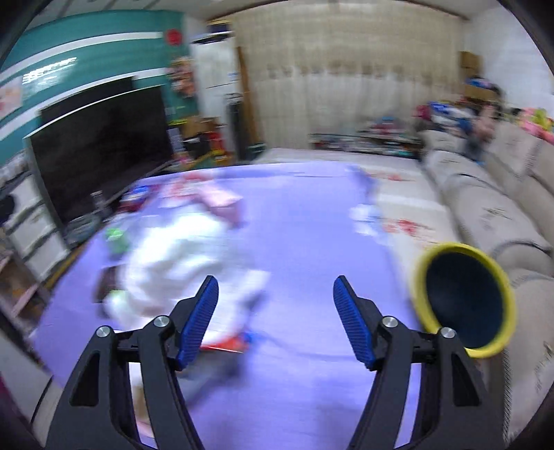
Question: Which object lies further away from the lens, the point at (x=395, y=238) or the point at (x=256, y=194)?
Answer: the point at (x=395, y=238)

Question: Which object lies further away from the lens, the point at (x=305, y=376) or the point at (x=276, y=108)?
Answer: the point at (x=276, y=108)

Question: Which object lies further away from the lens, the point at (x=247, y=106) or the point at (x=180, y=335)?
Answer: the point at (x=247, y=106)

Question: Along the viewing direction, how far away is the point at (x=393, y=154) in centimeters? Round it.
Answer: ~201 centimetres

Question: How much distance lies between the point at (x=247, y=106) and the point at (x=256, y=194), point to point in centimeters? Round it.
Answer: ~256 centimetres

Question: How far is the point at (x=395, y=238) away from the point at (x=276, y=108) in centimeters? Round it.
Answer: ~232 centimetres

